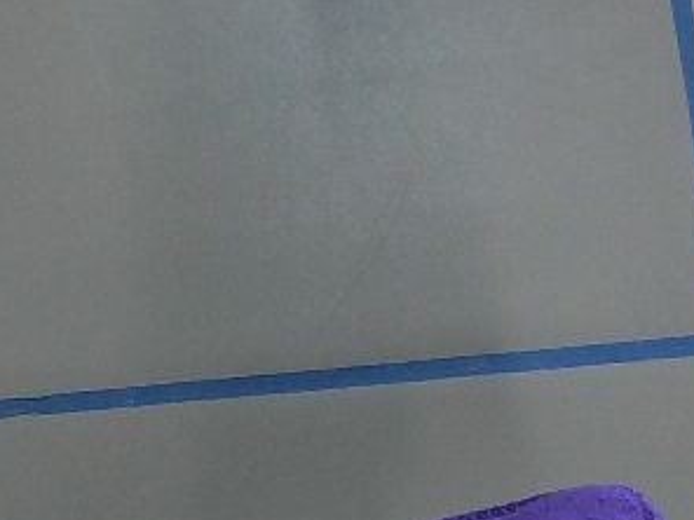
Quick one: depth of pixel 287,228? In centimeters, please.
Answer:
about 54.7 cm
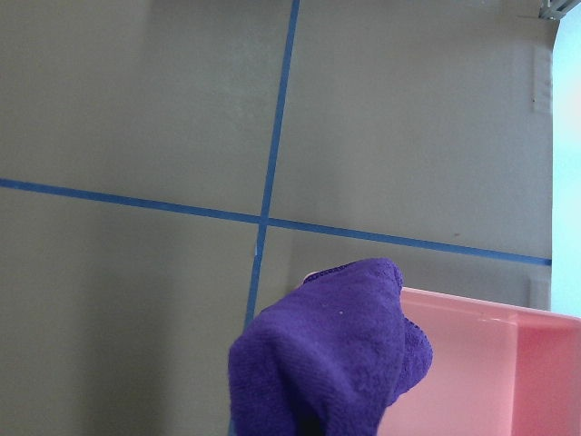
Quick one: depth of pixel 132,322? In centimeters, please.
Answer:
about 48.3 cm
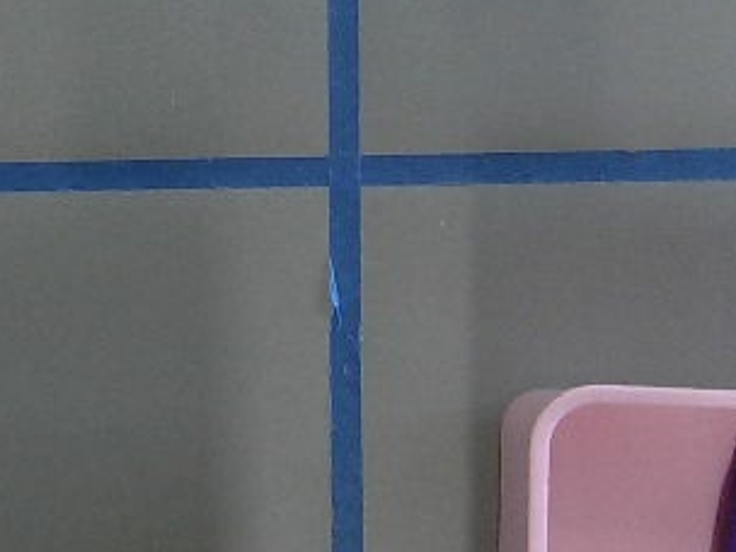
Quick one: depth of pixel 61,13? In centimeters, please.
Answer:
about 36.3 cm
